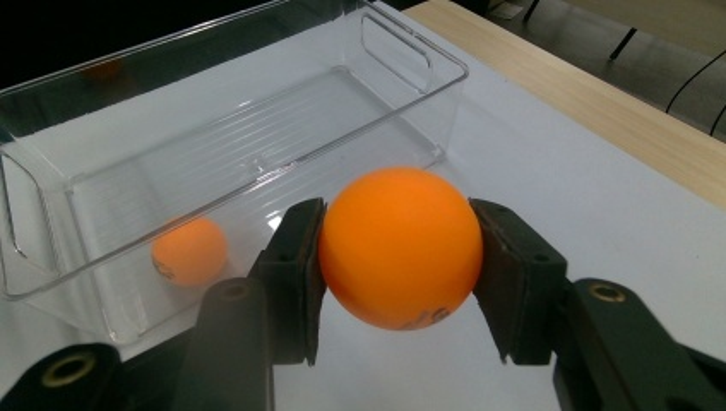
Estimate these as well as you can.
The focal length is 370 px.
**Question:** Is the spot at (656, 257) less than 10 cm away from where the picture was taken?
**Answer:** Nope

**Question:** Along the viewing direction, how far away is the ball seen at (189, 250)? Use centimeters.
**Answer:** Approximately 19.0 cm

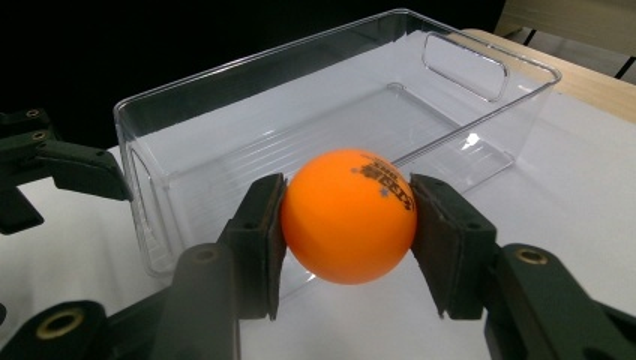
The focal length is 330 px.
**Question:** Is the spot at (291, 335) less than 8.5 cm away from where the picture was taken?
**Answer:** Nope

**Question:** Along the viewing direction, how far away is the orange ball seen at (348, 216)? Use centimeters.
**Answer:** Approximately 7.7 cm

